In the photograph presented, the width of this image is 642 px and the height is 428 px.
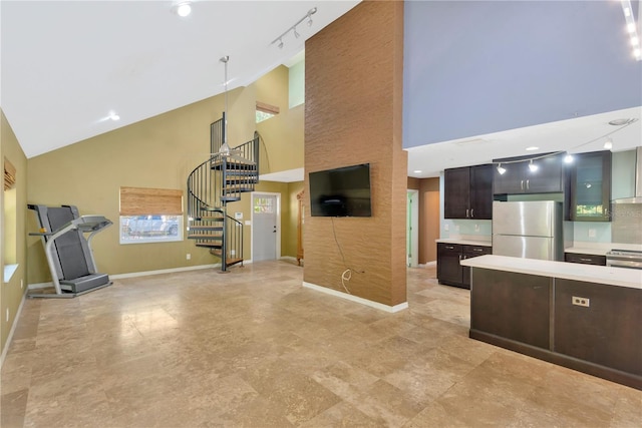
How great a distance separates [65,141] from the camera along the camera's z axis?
16.4 feet

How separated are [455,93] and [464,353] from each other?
9.74 ft

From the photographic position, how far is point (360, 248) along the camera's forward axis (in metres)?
4.49

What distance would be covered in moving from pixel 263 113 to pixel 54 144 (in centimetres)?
519

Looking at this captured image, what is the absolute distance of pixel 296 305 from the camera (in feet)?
14.5

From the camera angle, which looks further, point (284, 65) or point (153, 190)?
point (284, 65)

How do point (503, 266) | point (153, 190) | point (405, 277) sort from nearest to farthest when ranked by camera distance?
point (503, 266)
point (405, 277)
point (153, 190)

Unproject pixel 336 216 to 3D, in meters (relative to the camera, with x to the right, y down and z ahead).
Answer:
(0.25, 0.03, 4.76)

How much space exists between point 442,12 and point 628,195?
363 cm

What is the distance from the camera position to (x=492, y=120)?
3.33m

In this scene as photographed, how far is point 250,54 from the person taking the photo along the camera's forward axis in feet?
14.8

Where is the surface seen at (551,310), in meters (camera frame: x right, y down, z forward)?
(2.16, 0.90, 2.76)

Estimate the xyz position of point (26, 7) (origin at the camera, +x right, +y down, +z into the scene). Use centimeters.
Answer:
(-147, -103, 146)

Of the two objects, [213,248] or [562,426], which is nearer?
[562,426]

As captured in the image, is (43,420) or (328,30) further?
(328,30)

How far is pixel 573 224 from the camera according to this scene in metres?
4.63

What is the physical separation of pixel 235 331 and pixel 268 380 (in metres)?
1.17

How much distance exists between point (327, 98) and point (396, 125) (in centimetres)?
151

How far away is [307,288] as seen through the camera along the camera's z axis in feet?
17.7

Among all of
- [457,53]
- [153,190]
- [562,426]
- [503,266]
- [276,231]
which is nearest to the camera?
[562,426]

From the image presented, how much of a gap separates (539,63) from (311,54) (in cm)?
359

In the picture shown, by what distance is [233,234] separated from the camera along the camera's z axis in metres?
7.84

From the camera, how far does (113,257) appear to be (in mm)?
6078
